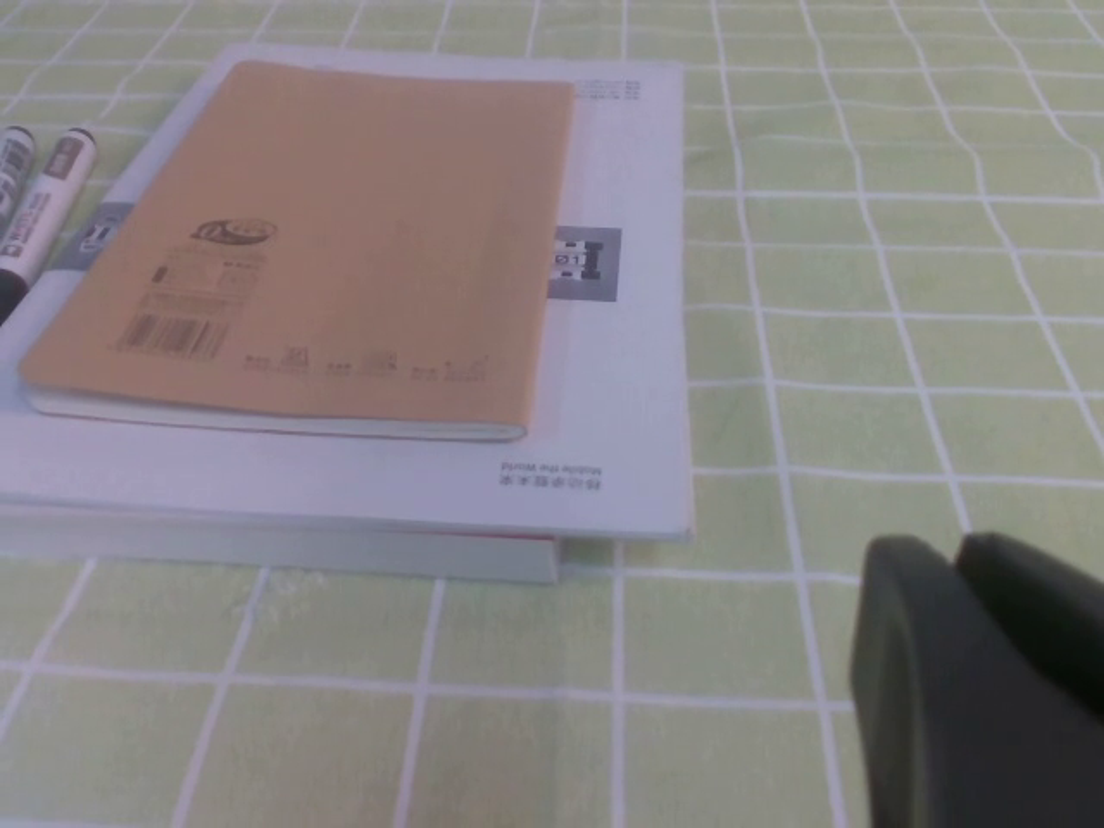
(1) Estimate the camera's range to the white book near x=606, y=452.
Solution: Approx. 28.3 cm.
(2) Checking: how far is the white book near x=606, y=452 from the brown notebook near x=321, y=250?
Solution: Approx. 12.5 cm.
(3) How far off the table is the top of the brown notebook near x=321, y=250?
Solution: Approx. 3.3 cm.
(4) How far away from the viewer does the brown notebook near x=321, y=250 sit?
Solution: Approx. 34.1 cm.
